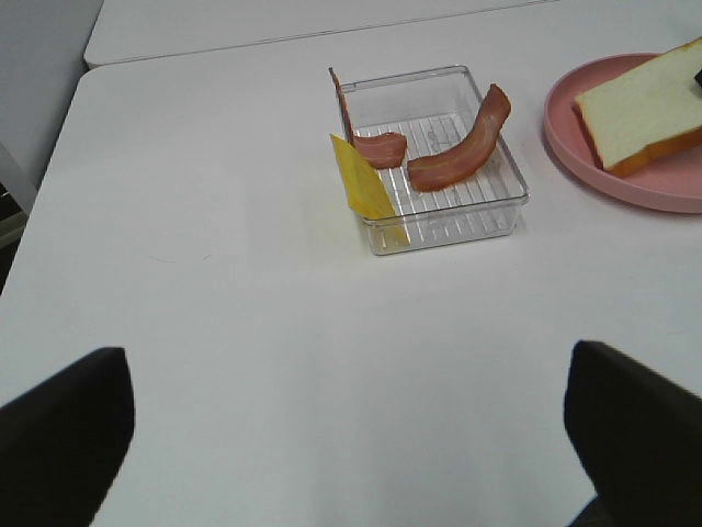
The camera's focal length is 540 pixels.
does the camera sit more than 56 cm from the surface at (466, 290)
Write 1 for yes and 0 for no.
0
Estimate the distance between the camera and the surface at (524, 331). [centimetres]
40.0 cm
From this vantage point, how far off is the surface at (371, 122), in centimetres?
56.9 cm
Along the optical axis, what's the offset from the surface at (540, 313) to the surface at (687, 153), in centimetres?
8.9 cm
